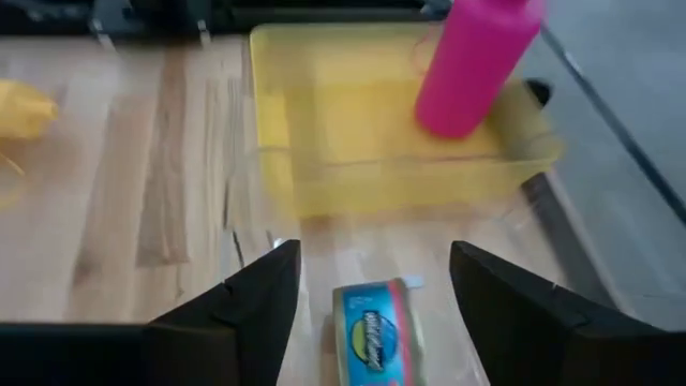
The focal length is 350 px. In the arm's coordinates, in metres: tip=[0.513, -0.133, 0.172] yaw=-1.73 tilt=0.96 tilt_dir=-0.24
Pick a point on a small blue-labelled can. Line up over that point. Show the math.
Small blue-labelled can: pixel (373, 343)
Going straight down, the gripper lands at: (343, 327)
Offset right in the image ~ 0.016 m
Offset up in the image ~ -0.009 m
Image right, in the arm's axes = (cos(yaw), sin(yaw)) = (cos(-1.73), sin(-1.73)) = (-0.159, -0.987)
Image up, in the arm's axes = (-sin(yaw), cos(yaw)) = (0.987, -0.159)
Move = offset right * image right + offset up * image up = 0.016 * (-0.159, -0.987) + (-0.009) * (0.987, -0.159) = (-0.011, -0.014) m
New position = tip + move = (0.513, -0.133) + (-0.011, -0.014) = (0.502, -0.147) m
Distance to move = sqrt((-0.011)**2 + (-0.014)**2) = 0.018 m
Lined up before the move (within 0.02 m)? 0.018 < 0.02, so yes
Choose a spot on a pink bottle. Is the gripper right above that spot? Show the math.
Pink bottle: pixel (471, 64)
Going straight down, the gripper lands at: (343, 327)
Offset right in the image ~ 0.108 m
Offset up in the image ~ 0.212 m
Image right, in the arm's axes = (cos(yaw), sin(yaw)) = (cos(-1.73), sin(-1.73)) = (-0.159, -0.987)
Image up, in the arm's axes = (-sin(yaw), cos(yaw)) = (0.987, -0.159)
Move = offset right * image right + offset up * image up = 0.108 * (-0.159, -0.987) + 0.212 * (0.987, -0.159) = (0.192, -0.140) m
New position = tip + move = (0.513, -0.133) + (0.192, -0.140) = (0.705, -0.273) m
Distance to move = sqrt(0.192**2 + (-0.140)**2) = 0.238 m
Lined up (within 0.02 m)? 0.238 >= 0.02, so no
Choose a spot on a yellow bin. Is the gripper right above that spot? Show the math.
Yellow bin: pixel (374, 184)
Going straight down, the gripper lands at: (343, 327)
Offset right in the image ~ 0.029 m
Offset up in the image ~ 0.117 m
Image right, in the arm's axes = (cos(yaw), sin(yaw)) = (cos(-1.73), sin(-1.73)) = (-0.159, -0.987)
Image up, in the arm's axes = (-sin(yaw), cos(yaw)) = (0.987, -0.159)
Move = offset right * image right + offset up * image up = 0.029 * (-0.159, -0.987) + 0.117 * (0.987, -0.159) = (0.111, -0.047) m
New position = tip + move = (0.513, -0.133) + (0.111, -0.047) = (0.624, -0.180) m
Distance to move = sqrt(0.111**2 + (-0.047)**2) = 0.121 m
Lined up (within 0.02 m)? 0.121 >= 0.02, so no
